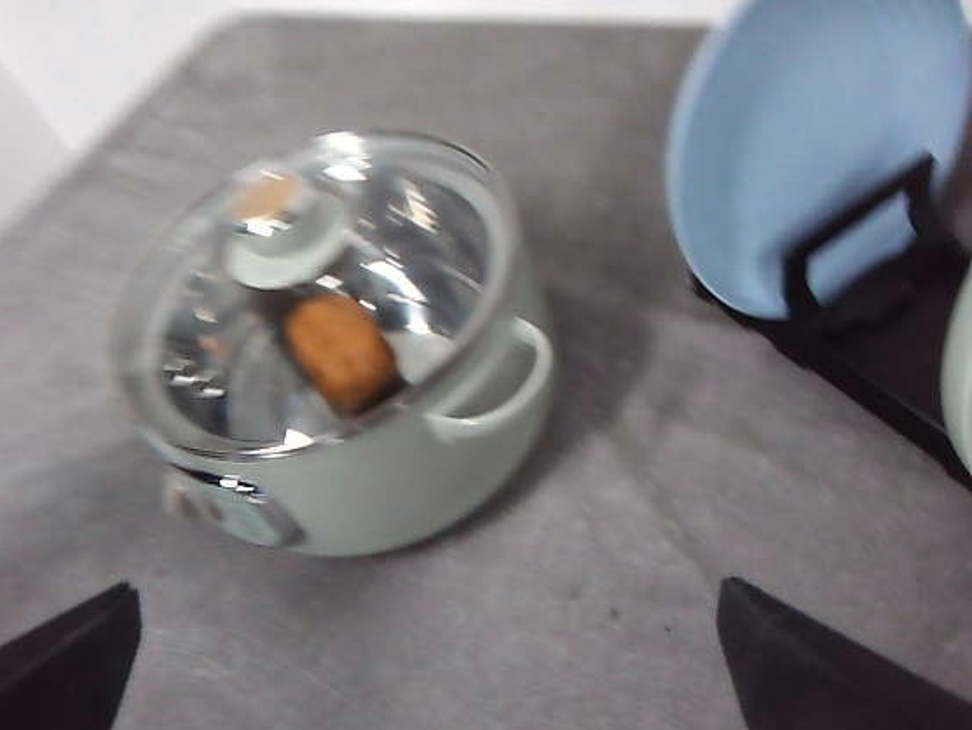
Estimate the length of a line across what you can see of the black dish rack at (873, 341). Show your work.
Real size ≈ 13.7 cm
Edge pixels: (816, 228), (934, 459)
Apparent size = √((934 − 816)² + (459 − 228)²) = 259 px
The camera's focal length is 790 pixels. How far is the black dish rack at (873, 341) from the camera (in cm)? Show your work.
Distance = focal length × real size / apparent size = 790 × 13.7 / 259 = 41.8 cm
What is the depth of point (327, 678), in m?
0.453
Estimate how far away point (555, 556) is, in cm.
45.1
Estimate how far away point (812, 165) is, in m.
0.464
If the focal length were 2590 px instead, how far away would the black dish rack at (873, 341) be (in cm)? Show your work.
Distance = focal length × real size / apparent size = 2590 × 13.7 / 259 = 137.0 cm
